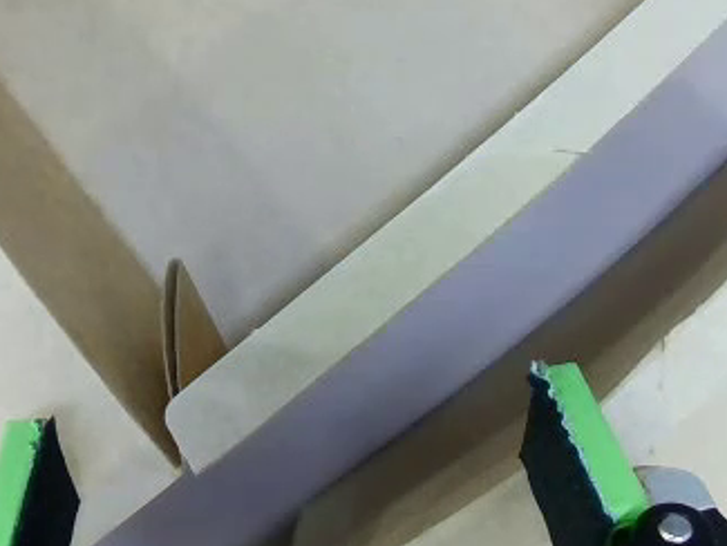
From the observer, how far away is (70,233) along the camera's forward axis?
206 millimetres

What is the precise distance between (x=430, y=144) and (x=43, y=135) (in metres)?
0.122

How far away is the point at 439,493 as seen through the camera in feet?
0.559

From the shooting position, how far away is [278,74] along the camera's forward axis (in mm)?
242

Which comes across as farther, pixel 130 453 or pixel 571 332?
pixel 571 332

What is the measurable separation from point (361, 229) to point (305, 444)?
0.068 metres

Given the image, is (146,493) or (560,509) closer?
(560,509)

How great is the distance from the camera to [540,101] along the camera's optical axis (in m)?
0.152

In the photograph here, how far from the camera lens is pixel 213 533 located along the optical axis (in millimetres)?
244

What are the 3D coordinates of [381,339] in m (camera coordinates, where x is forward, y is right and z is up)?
(0.245, 0.006, -0.020)

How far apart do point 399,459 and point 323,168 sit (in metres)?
0.089

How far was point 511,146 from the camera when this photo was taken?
0.153 m

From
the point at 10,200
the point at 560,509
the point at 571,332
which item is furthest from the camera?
the point at 571,332

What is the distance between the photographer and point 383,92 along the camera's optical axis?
0.243 m

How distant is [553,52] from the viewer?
244 mm

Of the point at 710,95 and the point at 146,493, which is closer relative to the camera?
the point at 146,493

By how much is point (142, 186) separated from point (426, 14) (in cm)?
10.3

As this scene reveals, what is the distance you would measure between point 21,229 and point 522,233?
5.73 inches

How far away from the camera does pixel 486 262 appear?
0.805 ft

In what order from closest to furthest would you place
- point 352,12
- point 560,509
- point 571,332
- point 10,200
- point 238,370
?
point 560,509, point 238,370, point 10,200, point 571,332, point 352,12

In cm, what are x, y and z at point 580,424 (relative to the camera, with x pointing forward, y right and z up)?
(12.3, 3.4, -2.4)

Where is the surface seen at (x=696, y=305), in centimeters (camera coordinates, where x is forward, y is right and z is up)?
(14.3, 6.2, -0.7)

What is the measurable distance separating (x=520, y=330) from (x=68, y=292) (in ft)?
0.444
